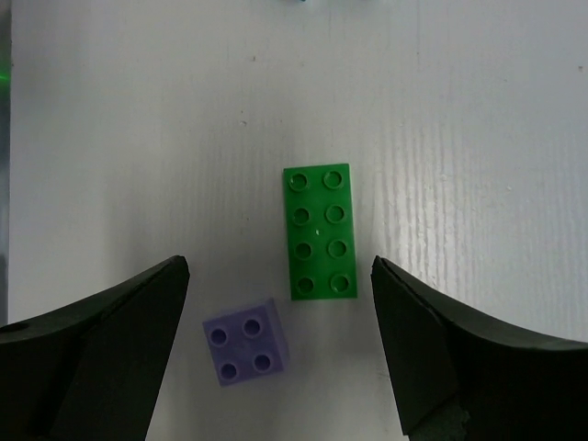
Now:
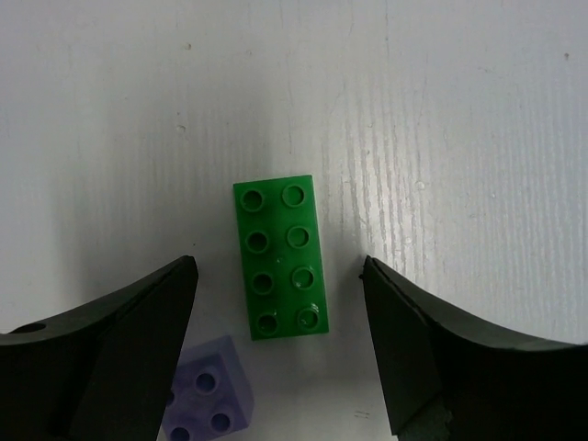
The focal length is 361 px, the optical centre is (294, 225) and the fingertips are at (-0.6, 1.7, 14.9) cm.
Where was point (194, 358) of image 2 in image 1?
[243, 308]
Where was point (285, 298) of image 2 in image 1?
[321, 264]
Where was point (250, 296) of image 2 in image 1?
[292, 260]
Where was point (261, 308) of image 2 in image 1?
[301, 271]
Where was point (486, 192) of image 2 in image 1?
[503, 185]
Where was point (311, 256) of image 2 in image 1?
[346, 231]
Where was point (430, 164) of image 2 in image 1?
[453, 159]
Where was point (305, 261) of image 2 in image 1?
[340, 234]
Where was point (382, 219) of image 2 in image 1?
[408, 204]
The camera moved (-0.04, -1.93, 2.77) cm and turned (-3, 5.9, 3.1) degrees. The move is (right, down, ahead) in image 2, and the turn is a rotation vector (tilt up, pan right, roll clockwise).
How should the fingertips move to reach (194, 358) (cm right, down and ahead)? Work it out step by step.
In image 1: (243, 308)
Lens distortion: small
Without the rotation = (243, 308) rotated by (3, -5.9, -3.1) degrees = (209, 293)
Disparity in y = 293 - 358 = -65 px
Pixels from centre = 293 - 225 = 68 px
Depth = (focal length · move down - pixels from centre · move ahead) / disparity = (361 · (-1.93) - 68 · 2.77) / (-65) = (-696.73 - 188.36) / (-65) = -885.09 / (-65) = 13.6 cm
Right of the camera = (x - centre x) · depth / focal length = (194 - 294) · 13.6 / 361 = -3.8 cm
Down from the camera = (y - centre y) · depth / focal length = (358 - 225) · 13.6 / 361 = 5.0 cm
From the fingertips = (right, down, depth) - fingertips = (-3.8, 5.0, 13.6) - (-0.6, 1.7, 14.9) = (-3.2, 3.3, -1.3) cm
Between the fingers? maybe
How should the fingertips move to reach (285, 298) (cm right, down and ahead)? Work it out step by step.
In image 1: (321, 264)
Lens distortion: small
Without the rotation = (321, 264) rotated by (3, -5.9, -3.1) degrees = (285, 244)
Disparity in y = 244 - 298 = -54 px
Pixels from centre = 244 - 225 = 19 px
Depth = (focal length · move down - pixels from centre · move ahead) / disparity = (361 · (-1.93) - 19 · 2.77) / (-54) = (-696.73 - 52.63) / (-54) = -749.36 / (-54) = 13.9 cm
Right of the camera = (x - centre x) · depth / focal length = (285 - 294) · 13.9 / 361 = -0.3 cm
Down from the camera = (y - centre y) · depth / focal length = (298 - 225) · 13.9 / 361 = 2.8 cm
From the fingertips = (right, down, depth) - fingertips = (-0.3, 2.8, 13.9) - (-0.6, 1.7, 14.9) = (0.3, 1.1, -1.0) cm
Between the fingers? yes
